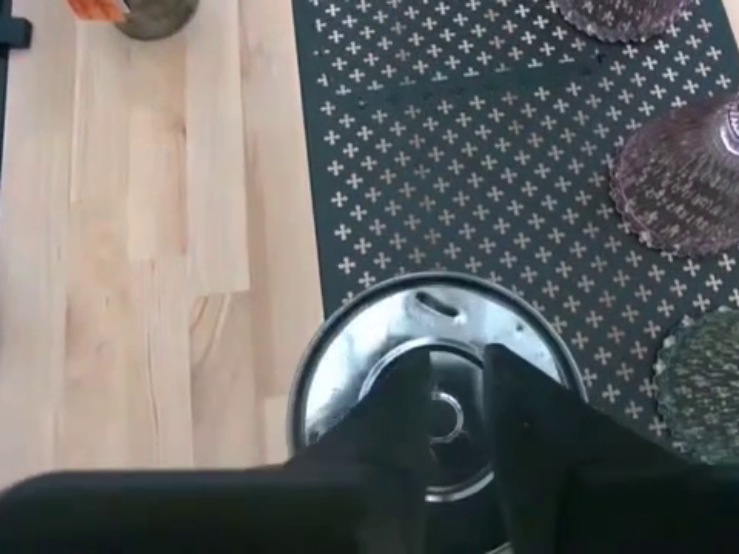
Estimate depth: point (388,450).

62 mm

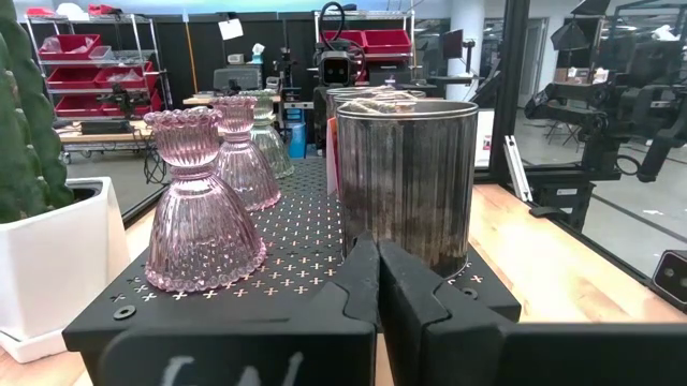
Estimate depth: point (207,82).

3717 mm

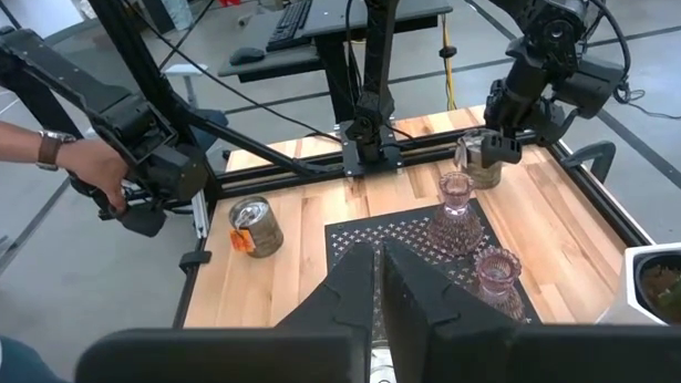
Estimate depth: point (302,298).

593 mm

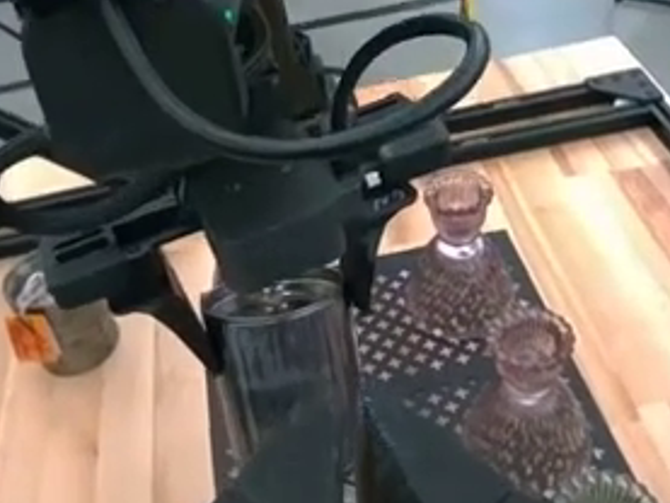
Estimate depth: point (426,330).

499 mm

